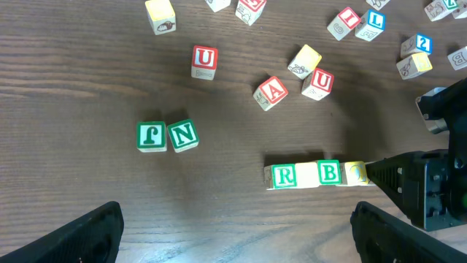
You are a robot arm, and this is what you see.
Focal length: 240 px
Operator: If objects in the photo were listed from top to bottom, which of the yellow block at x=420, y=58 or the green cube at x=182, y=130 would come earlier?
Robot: the yellow block
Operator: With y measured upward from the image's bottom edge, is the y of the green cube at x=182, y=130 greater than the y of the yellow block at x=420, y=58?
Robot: no
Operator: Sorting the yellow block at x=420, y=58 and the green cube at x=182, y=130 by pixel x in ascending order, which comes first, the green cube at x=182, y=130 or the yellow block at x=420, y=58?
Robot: the green cube
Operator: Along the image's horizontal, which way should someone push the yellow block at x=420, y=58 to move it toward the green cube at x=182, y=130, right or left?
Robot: left
